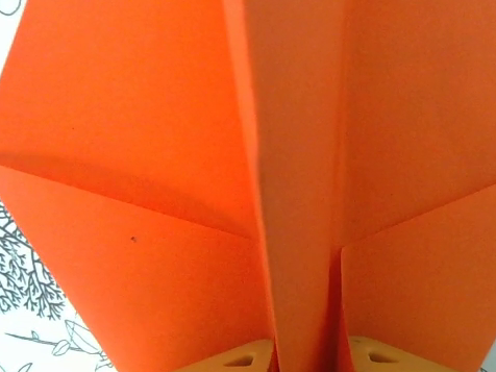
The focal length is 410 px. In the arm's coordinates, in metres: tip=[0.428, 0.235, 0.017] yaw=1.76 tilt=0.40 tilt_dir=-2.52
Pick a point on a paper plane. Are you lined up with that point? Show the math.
Paper plane: at (162, 138)
Spot straight below the gripper: (311, 359)
Error right in the image ≈ -0.024 m
Error up in the image ≈ 0.049 m
Image right, in the arm's axes = (cos(yaw), sin(yaw)) = (cos(1.76), sin(1.76)) = (-0.188, 0.982)
Image up, in the arm's axes = (-sin(yaw), cos(yaw)) = (-0.982, -0.188)
Move = error right * image right + error up * image up = -0.024 * (-0.188, 0.982) + 0.049 * (-0.982, -0.188) = (-0.044, -0.033) m
Target = tip + move = (0.428, 0.235) + (-0.044, -0.033) = (0.384, 0.202) m
Distance to move = sqrt((-0.044)^2 + (-0.033)^2) = 0.055 m
Lined up (within 0.02 m)? 0.055 >= 0.02, so no
